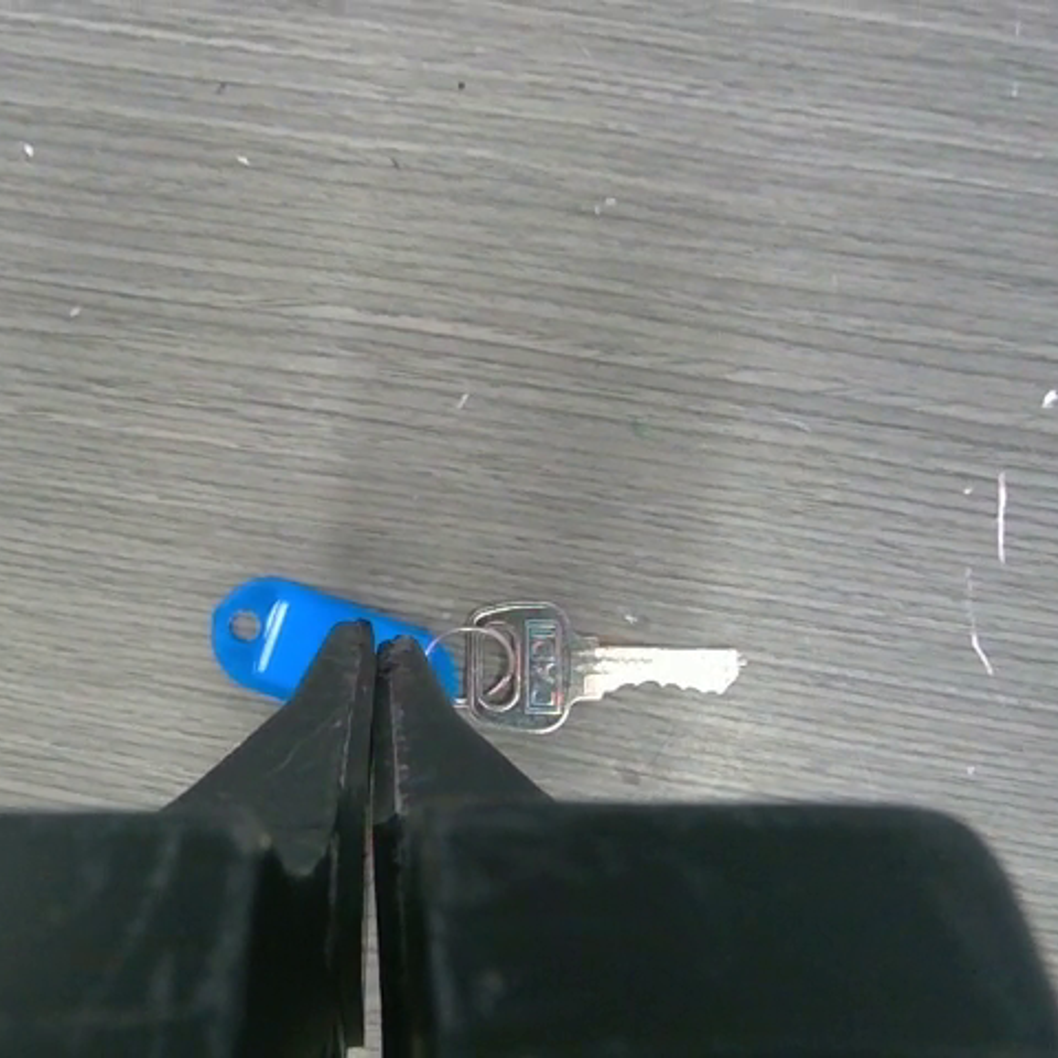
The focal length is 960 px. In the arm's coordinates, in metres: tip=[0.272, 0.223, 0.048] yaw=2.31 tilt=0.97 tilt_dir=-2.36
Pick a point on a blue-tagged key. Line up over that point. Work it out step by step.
Blue-tagged key: at (272, 622)
Where the gripper would land: (389, 652)
Gap right in the image ≈ -0.022 m
Gap up in the image ≈ 0.005 m
Image right, in the arm's axes = (cos(yaw), sin(yaw)) = (cos(2.31), sin(2.31)) = (-0.674, 0.739)
Image up, in the arm's axes = (-sin(yaw), cos(yaw)) = (-0.739, -0.674)
Move = gap right × image right + gap up × image up = -0.022 × (-0.674, 0.739) + 0.005 × (-0.739, -0.674) = (0.011, -0.020) m
Goal = tip + move = (0.272, 0.223) + (0.011, -0.020) = (0.283, 0.203) m
Distance to move = √(0.011² + (-0.020)²) = 0.023 m
Lined up to begin with (within 0.02 m)? 0.023 ≥ 0.02, so no
